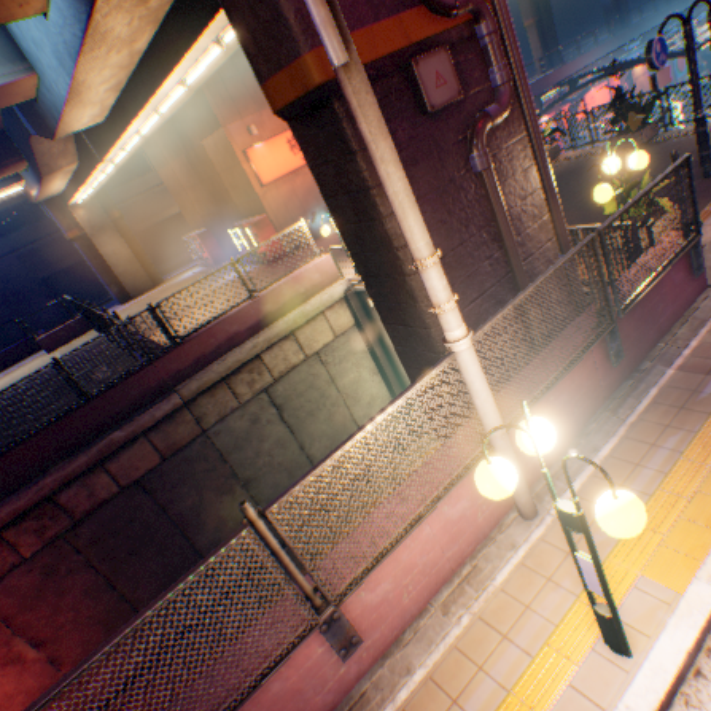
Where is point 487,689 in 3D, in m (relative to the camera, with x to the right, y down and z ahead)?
(1.13, 2.82, 4.18)

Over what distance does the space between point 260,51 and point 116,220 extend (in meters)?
30.1

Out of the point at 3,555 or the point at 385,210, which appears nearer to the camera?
the point at 385,210

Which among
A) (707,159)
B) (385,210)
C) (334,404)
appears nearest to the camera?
(385,210)

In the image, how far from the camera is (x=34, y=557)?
12.9 m

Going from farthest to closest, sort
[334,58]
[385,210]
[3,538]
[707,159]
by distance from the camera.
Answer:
[3,538]
[707,159]
[385,210]
[334,58]

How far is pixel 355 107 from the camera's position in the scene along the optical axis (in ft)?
12.3

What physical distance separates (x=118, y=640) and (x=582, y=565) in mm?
3199

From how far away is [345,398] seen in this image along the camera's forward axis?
16877 millimetres

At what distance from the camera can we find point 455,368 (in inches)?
183

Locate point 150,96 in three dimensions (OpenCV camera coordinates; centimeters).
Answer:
(-446, -572, 1179)

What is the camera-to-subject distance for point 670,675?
363 centimetres

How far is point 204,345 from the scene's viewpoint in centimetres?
1445

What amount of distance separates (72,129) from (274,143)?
9623 mm

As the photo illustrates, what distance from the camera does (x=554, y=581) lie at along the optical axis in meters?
4.70

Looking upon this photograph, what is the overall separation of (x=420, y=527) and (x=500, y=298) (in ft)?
12.2

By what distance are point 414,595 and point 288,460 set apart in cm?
1139

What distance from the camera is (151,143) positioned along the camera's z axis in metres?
29.7

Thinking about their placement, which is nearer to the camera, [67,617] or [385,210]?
[385,210]

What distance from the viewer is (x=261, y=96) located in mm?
22389

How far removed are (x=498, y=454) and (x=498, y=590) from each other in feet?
4.38

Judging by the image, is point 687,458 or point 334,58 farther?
point 687,458

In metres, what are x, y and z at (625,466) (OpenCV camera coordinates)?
(3.04, 1.25, 5.42)
